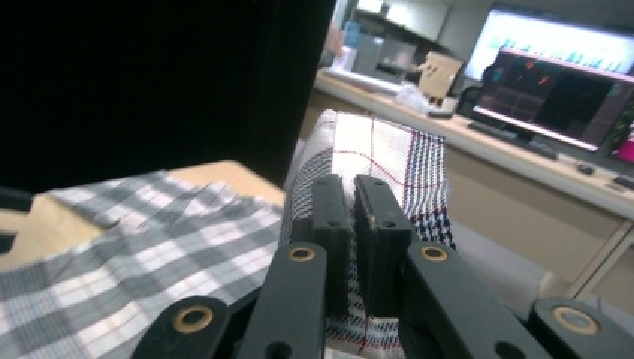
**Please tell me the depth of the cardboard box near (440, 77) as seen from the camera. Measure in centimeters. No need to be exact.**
It's about 195 cm away.

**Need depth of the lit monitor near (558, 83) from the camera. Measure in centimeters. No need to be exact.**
That's 159 cm.

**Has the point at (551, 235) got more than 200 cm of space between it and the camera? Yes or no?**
no

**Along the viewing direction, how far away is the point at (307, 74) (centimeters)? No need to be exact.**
The point at (307, 74) sits about 152 cm away.

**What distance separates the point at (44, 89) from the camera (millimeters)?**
That's 968 mm.

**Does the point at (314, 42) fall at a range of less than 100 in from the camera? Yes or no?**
yes

